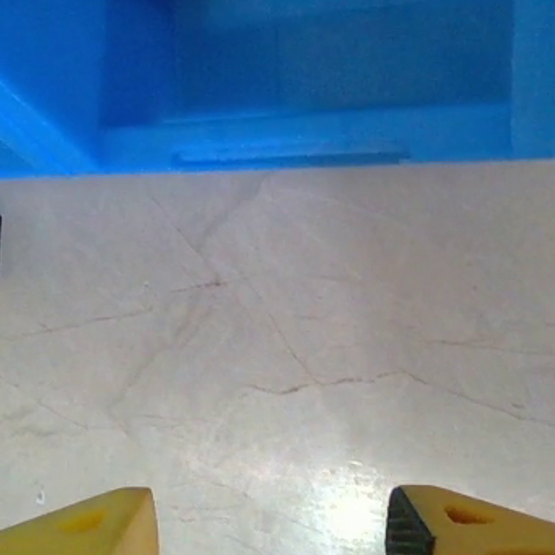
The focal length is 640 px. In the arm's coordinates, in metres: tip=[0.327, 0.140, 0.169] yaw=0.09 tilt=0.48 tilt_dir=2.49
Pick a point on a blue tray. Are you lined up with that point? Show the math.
Blue tray: at (101, 65)
Going straight down, the gripper lands at: (423, 317)
Error right in the picture ≈ -0.100 m
Error up in the picture ≈ 0.089 m
Picture right, in the arm's axes = (cos(yaw), sin(yaw)) = (cos(0.09), sin(0.09)) = (0.996, 0.090)
Picture up, in the arm's axes = (-sin(yaw), cos(yaw)) = (-0.090, 0.996)
Move = error right · picture right + error up · picture up = -0.100 · (0.996, 0.090) + 0.089 · (-0.090, 0.996) = (-0.108, 0.080) m
Goal = tip + move = (0.327, 0.140) + (-0.108, 0.080) = (0.219, 0.220) m
Length of the move = √((-0.108)² + 0.080²) = 0.134 m
Lined up (within 0.02 m)? 0.134 ≥ 0.02, so no
